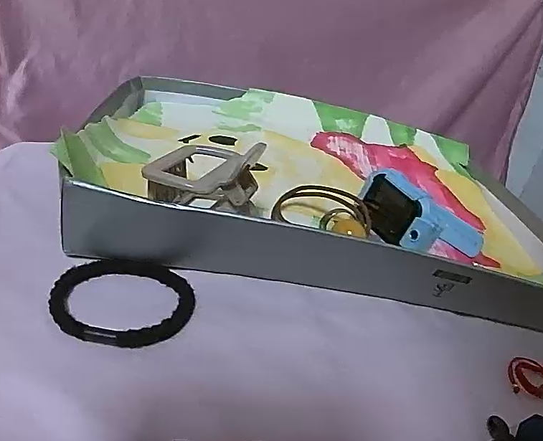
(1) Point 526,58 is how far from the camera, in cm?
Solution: 105.2 cm.
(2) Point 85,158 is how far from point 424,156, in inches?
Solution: 12.9 in.
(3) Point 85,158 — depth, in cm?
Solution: 20.1 cm.
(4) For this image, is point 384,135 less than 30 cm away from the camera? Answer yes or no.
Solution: No.
